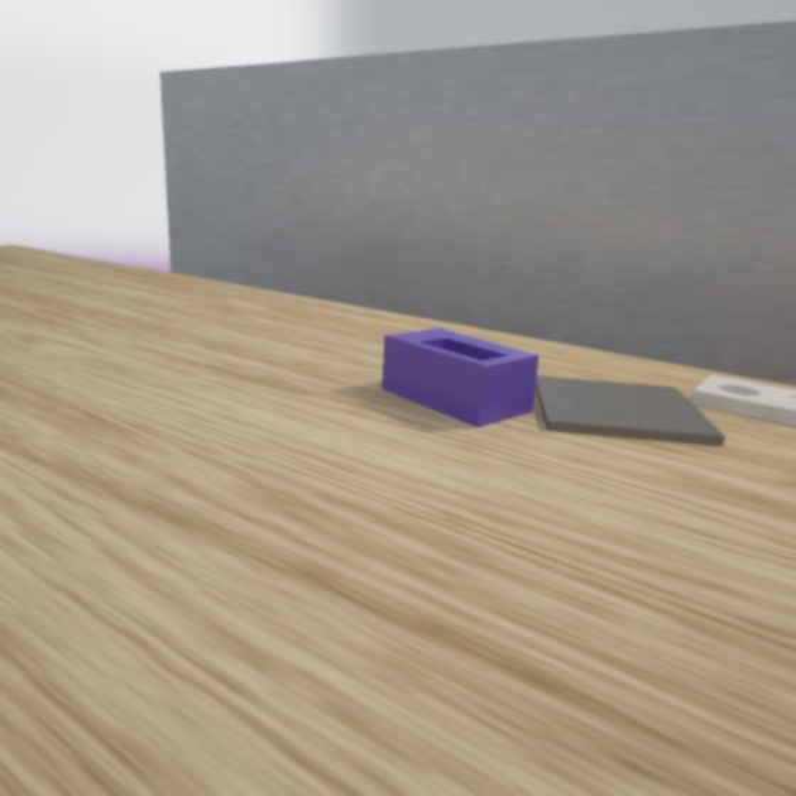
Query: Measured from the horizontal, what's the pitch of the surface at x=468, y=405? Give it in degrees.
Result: 90
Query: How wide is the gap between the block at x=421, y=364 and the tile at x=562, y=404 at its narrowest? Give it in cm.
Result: 0.6
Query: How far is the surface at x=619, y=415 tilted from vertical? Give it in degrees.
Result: 90
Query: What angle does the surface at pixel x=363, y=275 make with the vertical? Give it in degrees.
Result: 0
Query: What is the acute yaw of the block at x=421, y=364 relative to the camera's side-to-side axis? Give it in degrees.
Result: 49
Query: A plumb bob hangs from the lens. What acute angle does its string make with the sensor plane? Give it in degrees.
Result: 18
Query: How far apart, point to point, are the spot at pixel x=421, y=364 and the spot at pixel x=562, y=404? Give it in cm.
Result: 8.6
